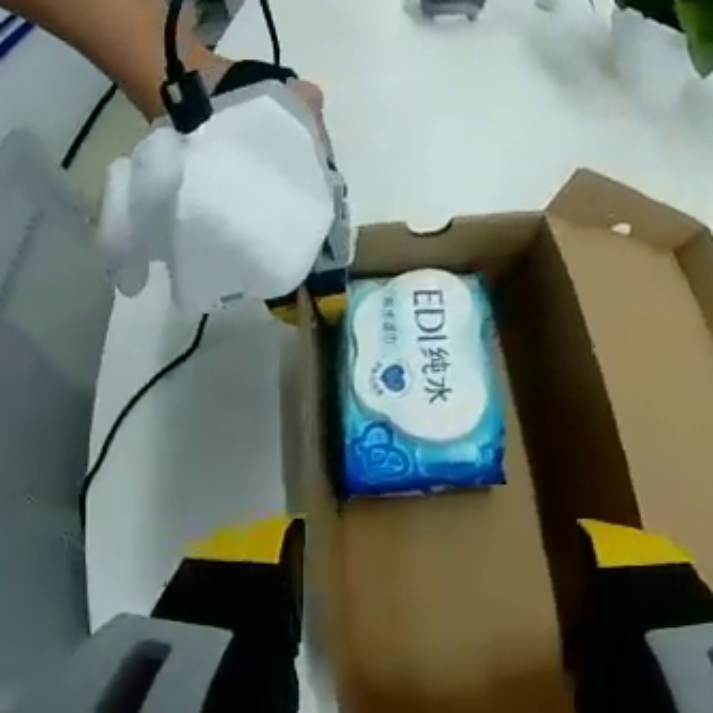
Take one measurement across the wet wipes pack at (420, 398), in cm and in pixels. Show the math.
Real size ≈ 13.2 cm
Edge pixels: (414, 272), (425, 491)
Size in the image = √((425 − 414)² + (491 − 272)²) = 219 px
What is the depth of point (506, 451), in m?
0.287
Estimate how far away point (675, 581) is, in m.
0.070
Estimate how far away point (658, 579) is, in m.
0.072
